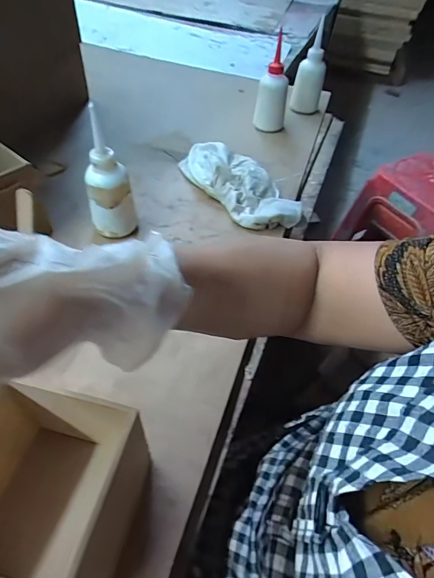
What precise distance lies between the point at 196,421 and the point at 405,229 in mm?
923

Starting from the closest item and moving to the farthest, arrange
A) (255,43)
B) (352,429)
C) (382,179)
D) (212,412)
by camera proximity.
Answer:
(352,429) → (212,412) → (382,179) → (255,43)

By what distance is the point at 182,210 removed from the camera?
1.879ft

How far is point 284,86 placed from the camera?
2.342 feet

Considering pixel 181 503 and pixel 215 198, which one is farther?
pixel 215 198

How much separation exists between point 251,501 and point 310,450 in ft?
0.350

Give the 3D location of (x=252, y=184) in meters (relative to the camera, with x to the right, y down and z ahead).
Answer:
(0.053, -0.159, 0.559)

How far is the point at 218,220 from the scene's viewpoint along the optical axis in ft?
1.847

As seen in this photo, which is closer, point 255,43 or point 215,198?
point 215,198

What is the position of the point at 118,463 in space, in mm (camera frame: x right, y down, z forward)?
(-86, 152, 320)

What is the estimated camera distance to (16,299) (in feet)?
0.433

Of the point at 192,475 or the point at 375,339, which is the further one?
the point at 192,475

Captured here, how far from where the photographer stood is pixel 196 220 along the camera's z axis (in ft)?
1.841

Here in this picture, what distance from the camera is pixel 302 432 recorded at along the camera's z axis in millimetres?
408

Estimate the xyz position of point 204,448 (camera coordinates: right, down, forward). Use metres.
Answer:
(-0.012, 0.150, 0.345)

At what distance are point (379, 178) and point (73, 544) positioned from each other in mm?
1114

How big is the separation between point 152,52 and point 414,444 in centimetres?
152.8

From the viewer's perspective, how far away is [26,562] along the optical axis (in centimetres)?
27.4

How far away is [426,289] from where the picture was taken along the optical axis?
0.233m

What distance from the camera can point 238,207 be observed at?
1.828 feet

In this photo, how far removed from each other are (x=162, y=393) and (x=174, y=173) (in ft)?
1.319

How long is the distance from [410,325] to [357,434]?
8.2 cm

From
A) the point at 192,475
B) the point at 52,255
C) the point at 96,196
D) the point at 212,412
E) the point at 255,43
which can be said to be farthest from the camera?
the point at 255,43
